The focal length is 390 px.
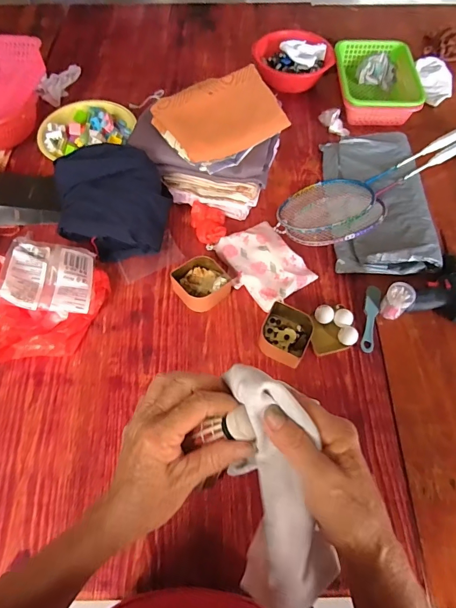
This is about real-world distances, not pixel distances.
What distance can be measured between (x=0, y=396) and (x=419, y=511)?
0.80 metres

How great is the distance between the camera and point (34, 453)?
28.18 inches

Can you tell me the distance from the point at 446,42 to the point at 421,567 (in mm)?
1478

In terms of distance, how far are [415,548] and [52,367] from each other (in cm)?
74.0

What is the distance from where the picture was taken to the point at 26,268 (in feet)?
2.53

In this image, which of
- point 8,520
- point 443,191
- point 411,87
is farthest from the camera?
point 411,87

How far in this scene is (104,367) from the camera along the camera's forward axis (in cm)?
79.1

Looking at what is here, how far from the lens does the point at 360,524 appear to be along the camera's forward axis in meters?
0.25

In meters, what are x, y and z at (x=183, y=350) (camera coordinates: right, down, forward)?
(-0.093, 0.096, 0.811)

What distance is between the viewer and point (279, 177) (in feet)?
3.43

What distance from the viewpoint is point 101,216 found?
2.800 ft

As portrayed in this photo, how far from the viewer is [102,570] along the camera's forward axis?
63.5cm

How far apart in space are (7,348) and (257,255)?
0.55 m

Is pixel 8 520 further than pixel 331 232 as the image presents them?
No

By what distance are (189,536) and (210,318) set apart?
0.41 meters

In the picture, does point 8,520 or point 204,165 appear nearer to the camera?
point 8,520

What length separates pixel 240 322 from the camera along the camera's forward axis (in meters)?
0.85

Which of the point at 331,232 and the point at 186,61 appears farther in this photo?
the point at 186,61

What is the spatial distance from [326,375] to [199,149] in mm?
553

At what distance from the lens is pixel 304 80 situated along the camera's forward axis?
3.851 feet

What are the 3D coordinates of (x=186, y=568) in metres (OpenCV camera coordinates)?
(-0.068, 0.439, 0.648)

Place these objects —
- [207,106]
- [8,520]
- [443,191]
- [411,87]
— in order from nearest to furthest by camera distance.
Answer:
[8,520], [207,106], [443,191], [411,87]

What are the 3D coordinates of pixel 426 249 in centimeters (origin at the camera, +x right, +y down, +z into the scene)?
(43.9, -12.0, 86.5)
